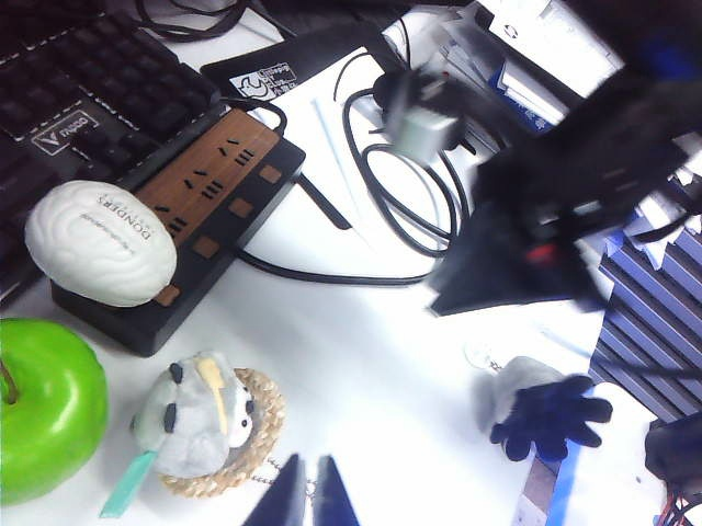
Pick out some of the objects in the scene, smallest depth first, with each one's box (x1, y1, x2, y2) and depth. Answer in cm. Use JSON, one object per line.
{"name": "green apple", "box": [0, 319, 107, 505], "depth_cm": 21.4}
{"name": "gray plush toy", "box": [133, 353, 253, 478], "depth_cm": 23.9}
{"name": "white brain model", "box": [25, 181, 177, 307], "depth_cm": 24.6}
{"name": "woven straw hat", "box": [159, 368, 285, 498], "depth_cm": 27.3}
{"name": "black keyboard", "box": [0, 0, 224, 299], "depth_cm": 34.0}
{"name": "black power strip", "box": [52, 110, 305, 356], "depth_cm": 34.4}
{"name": "black cable", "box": [238, 250, 428, 286], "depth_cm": 36.8}
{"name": "black cable", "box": [220, 96, 287, 137], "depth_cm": 45.6}
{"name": "black cable", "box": [134, 0, 250, 42], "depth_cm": 51.2}

